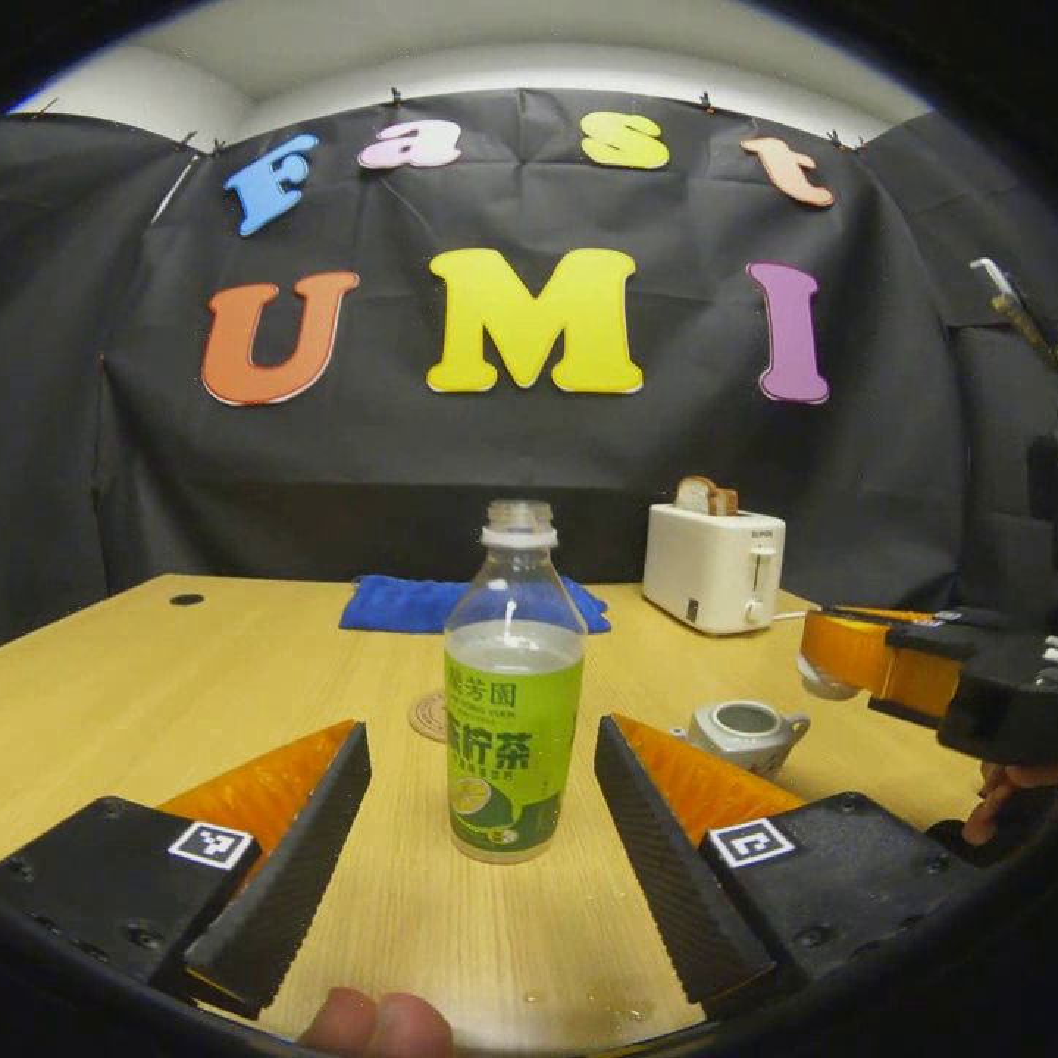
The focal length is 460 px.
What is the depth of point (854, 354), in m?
0.591
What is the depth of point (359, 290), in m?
0.664
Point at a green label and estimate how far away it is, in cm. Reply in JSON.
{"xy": [510, 710], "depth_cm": 15.1}
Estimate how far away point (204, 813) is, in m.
0.076
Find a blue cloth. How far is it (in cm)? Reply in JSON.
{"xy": [398, 604], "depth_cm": 57.2}
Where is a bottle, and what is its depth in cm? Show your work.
Pixel: (516, 626)
Edges: (446, 678), (581, 684)
Size in the image = sqrt((581 - 446)^2 + (684 - 678)^2) = 135 px
True size ≈ 4.9 cm
Distance = focal length * true size / size in the image = 460 * 4.9 / 135 = 16.7 cm
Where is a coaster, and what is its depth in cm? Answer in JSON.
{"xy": [425, 714], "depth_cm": 32.6}
